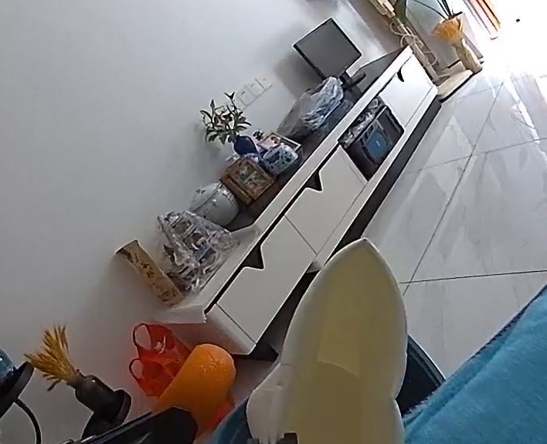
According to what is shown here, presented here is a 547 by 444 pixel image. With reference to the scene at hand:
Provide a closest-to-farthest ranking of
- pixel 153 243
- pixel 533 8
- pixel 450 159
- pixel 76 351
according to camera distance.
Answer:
pixel 76 351
pixel 153 243
pixel 450 159
pixel 533 8

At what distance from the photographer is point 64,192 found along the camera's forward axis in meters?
1.632

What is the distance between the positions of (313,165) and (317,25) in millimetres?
1216

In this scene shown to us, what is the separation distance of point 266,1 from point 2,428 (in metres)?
2.389

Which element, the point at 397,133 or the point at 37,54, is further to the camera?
the point at 397,133

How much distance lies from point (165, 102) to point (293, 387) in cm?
197.1

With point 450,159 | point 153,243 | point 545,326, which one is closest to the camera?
point 545,326

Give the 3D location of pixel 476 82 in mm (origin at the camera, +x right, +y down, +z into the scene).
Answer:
(1203, -906, 2631)

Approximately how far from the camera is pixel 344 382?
125 millimetres

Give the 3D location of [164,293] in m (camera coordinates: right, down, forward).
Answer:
(-0.394, 0.250, 1.681)

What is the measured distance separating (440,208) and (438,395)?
1.679 m

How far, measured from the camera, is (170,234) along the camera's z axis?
174.1cm

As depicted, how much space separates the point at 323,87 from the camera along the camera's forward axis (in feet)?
7.594

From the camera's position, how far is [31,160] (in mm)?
1585

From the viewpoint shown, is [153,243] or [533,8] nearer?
[153,243]

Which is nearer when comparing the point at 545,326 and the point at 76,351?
the point at 545,326

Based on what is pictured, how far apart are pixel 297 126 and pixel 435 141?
71.1 centimetres

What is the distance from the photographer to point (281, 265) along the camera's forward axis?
5.642 ft

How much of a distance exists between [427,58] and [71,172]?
2.211 m

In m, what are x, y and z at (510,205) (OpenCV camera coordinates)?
(0.806, -0.092, 1.497)

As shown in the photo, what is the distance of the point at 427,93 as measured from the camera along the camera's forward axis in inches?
100.68

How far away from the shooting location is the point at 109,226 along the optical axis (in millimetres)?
1704

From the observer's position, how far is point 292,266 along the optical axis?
5.719ft
